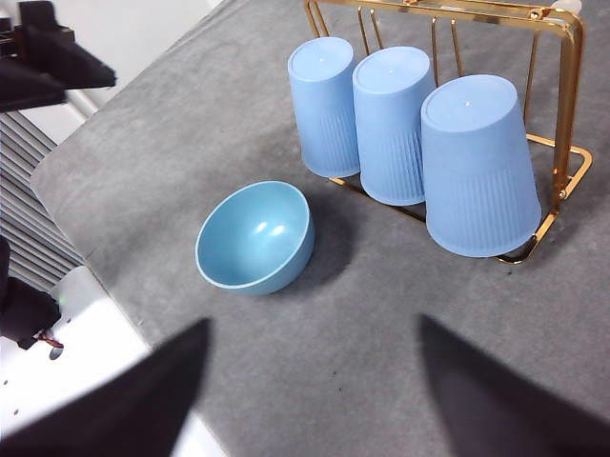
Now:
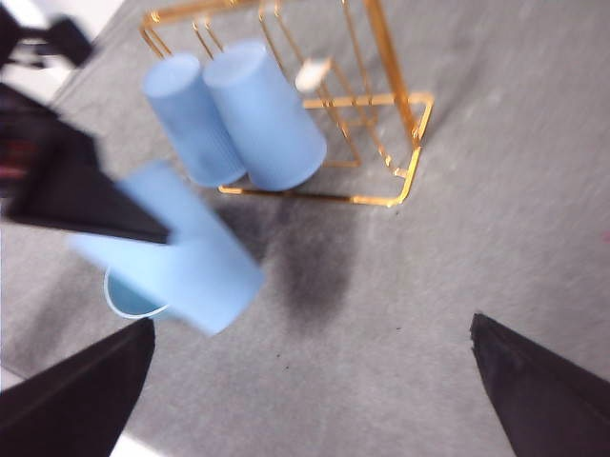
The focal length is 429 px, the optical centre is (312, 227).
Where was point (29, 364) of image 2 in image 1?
[112, 278]
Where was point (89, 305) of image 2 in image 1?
[177, 244]
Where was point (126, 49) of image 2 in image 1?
out of view
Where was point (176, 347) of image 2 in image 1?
[242, 319]
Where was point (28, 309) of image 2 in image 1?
[125, 227]
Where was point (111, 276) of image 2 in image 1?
[204, 233]
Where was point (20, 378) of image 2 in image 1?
[101, 288]
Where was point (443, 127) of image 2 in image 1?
[598, 194]
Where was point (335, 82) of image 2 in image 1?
hidden
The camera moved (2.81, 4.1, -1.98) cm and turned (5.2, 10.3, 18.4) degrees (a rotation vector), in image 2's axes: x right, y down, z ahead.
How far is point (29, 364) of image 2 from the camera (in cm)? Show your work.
Match in image 1: (112, 278)
Lens distortion: small
With the camera's turn undone = (112, 278) rotated by (-5.2, -10.3, -18.4) degrees = (41, 407)
Parallax in y = 407 - 364 = 43 px
Pixels from centre = 407 - 227 = 180 px
Depth = (focal length * move down - pixels from centre * move ahead) / parallax = (429 * 4.1 - 180 * (-1.98)) / 43 = (1758.9 - (-356.4)) / 43 = 2115.3 / 43 = 49.2 cm
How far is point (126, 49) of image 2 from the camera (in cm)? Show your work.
Match in image 1: out of view, so can't triangulate
Depth by eye ≈ 82.6 cm
